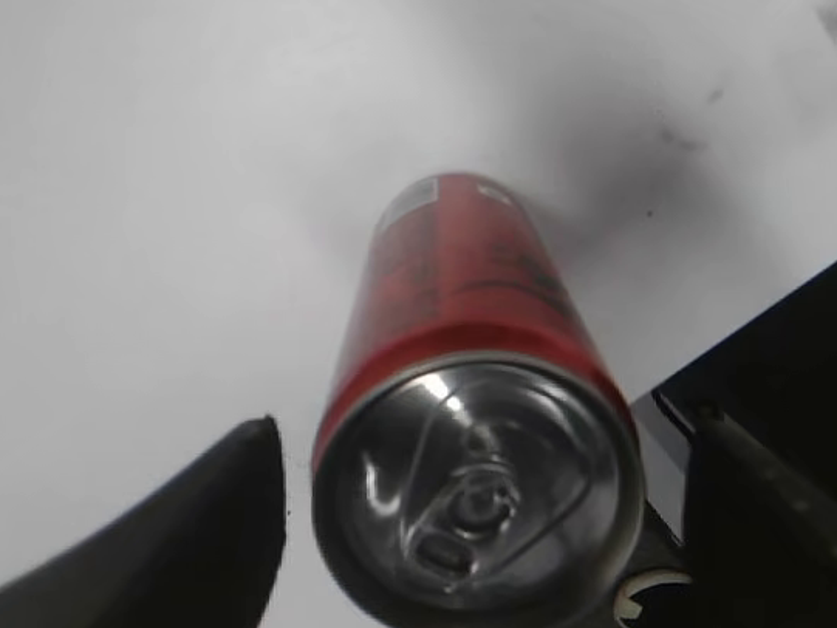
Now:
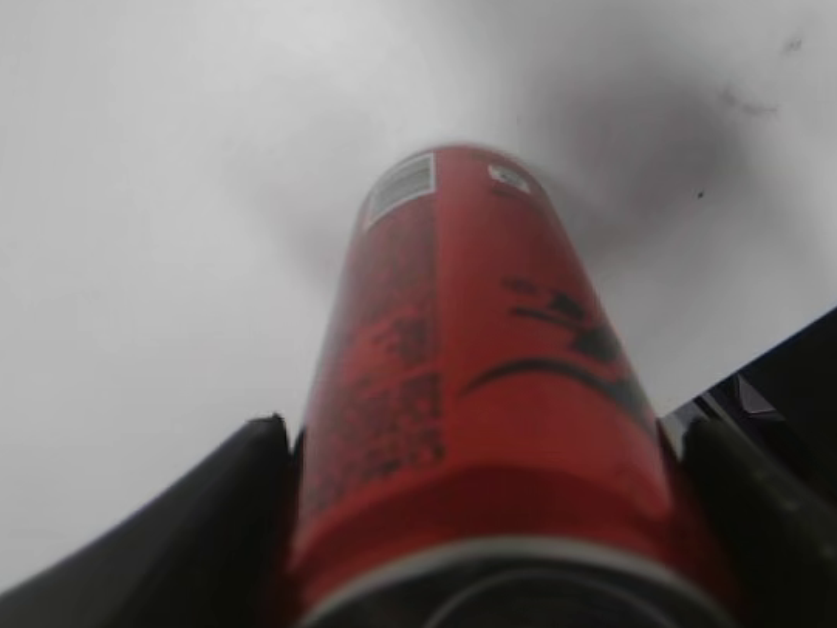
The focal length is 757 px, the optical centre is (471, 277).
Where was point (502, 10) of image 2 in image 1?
[491, 69]
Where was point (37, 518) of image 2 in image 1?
[103, 491]
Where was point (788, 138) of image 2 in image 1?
[718, 168]
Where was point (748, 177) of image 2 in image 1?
[688, 198]
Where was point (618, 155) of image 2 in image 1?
[584, 181]
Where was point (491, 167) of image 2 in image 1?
[479, 186]
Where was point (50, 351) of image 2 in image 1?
[126, 342]
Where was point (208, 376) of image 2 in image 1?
[253, 364]
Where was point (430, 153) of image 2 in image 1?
[434, 178]
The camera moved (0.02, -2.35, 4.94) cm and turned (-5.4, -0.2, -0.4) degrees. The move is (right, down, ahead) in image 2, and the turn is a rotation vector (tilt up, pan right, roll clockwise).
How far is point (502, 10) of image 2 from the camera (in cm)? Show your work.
In image 1: (491, 69)
Lens distortion: small
With the camera's turn undone = (491, 69) rotated by (5.4, 0.2, 0.4) degrees = (496, -10)
Shift in y = -10 - 10 = -20 px
Pixels from centre = -10 - 277 = -287 px
Depth = (focal length · move down - pixels from centre · move ahead) / shift = (757 · (-2.35) - (-287) · 4.94) / (-20) = (-1778.95 - (-1417.78)) / (-20) = -361.17 / (-20) = 18.1 cm
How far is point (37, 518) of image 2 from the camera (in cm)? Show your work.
In image 1: (103, 491)
Lens distortion: small
With the camera's turn undone = (103, 491) rotated by (5.4, 0.2, 0.4) degrees = (113, 413)
Shift in y = 413 - 518 = -105 px
Pixels from centre = 413 - 277 = 136 px
Depth = (focal length · move down - pixels from centre · move ahead) / shift = (757 · (-2.35) - 136 · 4.94) / (-105) = (-1778.95 - 671.84) / (-105) = -2450.79 / (-105) = 23.3 cm
